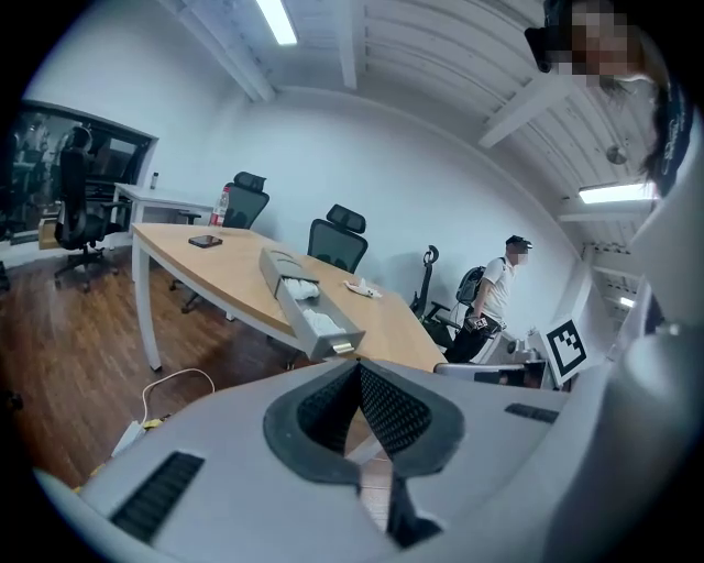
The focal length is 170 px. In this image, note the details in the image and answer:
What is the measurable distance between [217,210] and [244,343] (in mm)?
928

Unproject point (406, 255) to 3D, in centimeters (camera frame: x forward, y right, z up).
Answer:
(187.7, 61.0, 27.8)

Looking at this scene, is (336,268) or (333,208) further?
(333,208)

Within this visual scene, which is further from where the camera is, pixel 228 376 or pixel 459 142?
pixel 459 142

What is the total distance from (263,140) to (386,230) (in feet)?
6.587

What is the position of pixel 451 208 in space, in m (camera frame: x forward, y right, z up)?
(1.724, 1.157, 0.847)

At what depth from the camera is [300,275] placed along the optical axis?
439mm

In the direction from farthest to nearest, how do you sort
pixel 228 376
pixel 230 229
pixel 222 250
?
pixel 230 229, pixel 228 376, pixel 222 250

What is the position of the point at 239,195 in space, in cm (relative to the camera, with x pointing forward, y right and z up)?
(134.3, -113.3, 83.2)

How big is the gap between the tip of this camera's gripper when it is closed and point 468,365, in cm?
13.8

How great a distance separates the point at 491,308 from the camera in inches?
48.97

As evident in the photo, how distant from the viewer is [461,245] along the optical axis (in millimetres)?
1802

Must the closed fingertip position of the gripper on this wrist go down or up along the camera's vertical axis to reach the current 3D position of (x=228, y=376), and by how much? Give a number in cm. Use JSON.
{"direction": "down", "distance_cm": 52.8}

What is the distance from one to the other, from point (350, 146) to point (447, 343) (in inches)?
93.82

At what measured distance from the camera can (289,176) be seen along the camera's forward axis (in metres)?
1.733

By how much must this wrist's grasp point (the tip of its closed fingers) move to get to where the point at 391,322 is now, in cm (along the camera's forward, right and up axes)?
(46.1, 12.3, -10.1)

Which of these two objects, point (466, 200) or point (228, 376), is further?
point (466, 200)

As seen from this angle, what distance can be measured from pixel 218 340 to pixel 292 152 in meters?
2.128

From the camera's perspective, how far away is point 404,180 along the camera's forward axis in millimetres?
1699

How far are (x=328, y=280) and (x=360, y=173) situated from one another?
1.565 meters

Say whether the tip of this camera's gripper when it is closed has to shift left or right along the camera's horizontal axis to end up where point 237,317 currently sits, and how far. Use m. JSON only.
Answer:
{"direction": "left", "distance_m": 0.294}

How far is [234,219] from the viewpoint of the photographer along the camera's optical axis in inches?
53.24

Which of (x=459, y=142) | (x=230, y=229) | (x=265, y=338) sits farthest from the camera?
(x=459, y=142)

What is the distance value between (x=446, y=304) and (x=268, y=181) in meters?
2.685

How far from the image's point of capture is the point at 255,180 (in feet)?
4.500

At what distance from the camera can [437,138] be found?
1531 millimetres

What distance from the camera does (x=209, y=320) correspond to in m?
1.058
